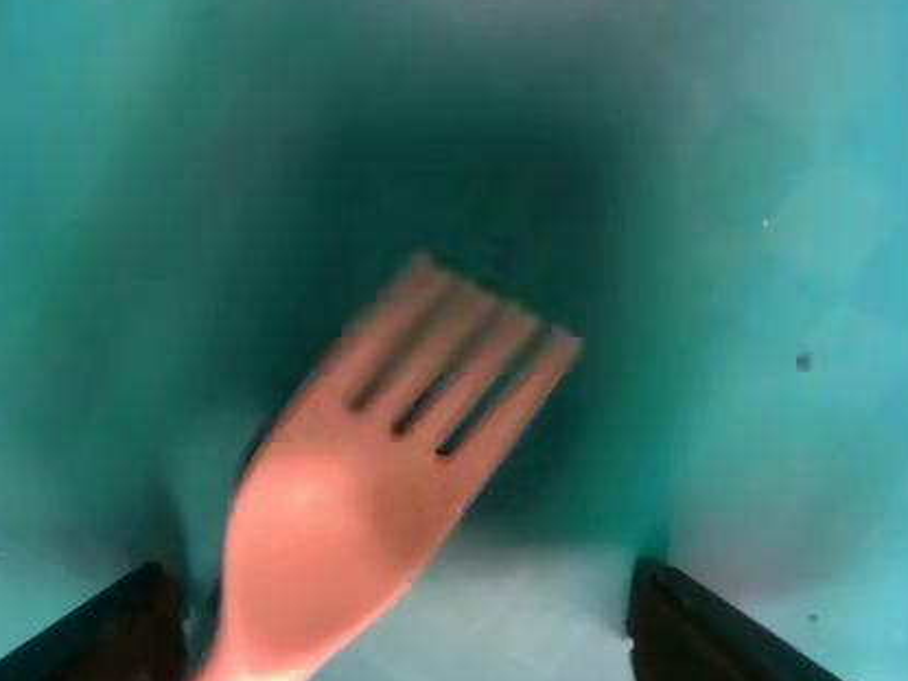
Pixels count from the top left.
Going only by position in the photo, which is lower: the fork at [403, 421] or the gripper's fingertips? The gripper's fingertips.
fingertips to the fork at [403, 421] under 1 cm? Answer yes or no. No.
